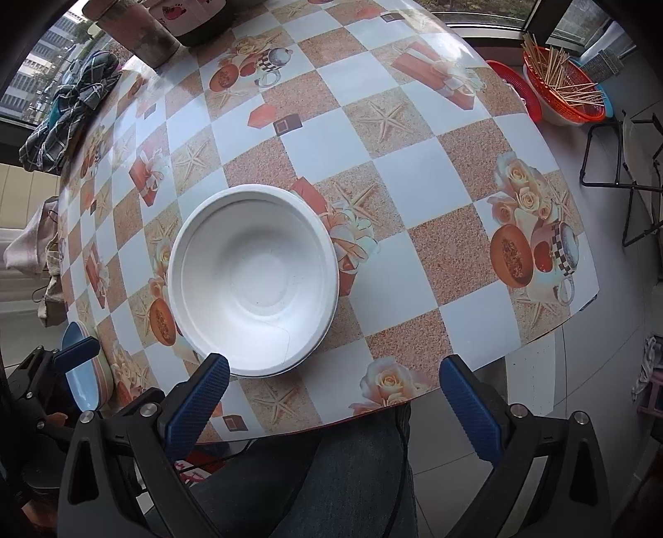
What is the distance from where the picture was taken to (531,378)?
49.2 cm

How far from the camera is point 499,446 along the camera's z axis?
0.05 metres

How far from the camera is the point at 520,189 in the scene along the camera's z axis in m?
0.16

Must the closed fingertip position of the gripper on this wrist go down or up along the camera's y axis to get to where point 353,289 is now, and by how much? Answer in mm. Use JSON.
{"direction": "up", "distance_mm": 31}

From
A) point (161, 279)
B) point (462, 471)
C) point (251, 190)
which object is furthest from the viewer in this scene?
point (462, 471)

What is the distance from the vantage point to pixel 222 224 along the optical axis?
180mm

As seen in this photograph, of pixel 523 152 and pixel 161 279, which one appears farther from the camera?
pixel 161 279

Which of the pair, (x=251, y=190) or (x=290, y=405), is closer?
(x=251, y=190)

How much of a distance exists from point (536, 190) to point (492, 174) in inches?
1.84

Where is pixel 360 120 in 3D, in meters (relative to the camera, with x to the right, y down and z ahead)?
(0.024, -0.144, 0.193)

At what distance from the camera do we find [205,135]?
0.714 ft

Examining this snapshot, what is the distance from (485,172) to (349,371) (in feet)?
0.66

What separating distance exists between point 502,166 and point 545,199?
5.1 centimetres

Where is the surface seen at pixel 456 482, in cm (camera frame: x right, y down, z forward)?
(51.0, 83.5, 73.0)

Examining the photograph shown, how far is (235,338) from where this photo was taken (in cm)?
18.7

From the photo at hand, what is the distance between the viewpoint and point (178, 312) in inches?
6.55

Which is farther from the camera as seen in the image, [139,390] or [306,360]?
[139,390]

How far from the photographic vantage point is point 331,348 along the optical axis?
204 mm

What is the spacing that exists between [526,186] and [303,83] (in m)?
0.23

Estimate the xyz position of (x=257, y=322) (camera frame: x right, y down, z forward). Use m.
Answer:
(-0.062, 0.033, 0.202)

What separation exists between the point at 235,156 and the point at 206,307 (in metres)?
0.14

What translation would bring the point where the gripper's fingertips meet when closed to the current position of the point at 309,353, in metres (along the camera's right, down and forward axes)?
(-0.016, 0.007, 0.025)

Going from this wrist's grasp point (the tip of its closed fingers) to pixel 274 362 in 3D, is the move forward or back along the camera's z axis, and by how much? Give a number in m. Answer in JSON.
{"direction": "forward", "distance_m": 0.030}

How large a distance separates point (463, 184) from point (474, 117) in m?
0.07

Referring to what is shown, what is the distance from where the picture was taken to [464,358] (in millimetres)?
184

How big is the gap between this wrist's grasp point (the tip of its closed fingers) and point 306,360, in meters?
0.09

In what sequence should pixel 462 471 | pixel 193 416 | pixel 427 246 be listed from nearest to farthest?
pixel 193 416
pixel 427 246
pixel 462 471
